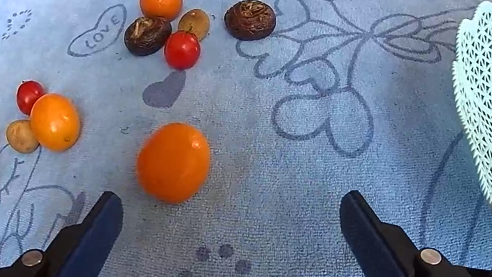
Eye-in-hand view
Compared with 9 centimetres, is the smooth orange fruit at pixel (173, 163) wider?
nope
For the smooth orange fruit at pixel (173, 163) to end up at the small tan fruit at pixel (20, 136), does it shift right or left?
left
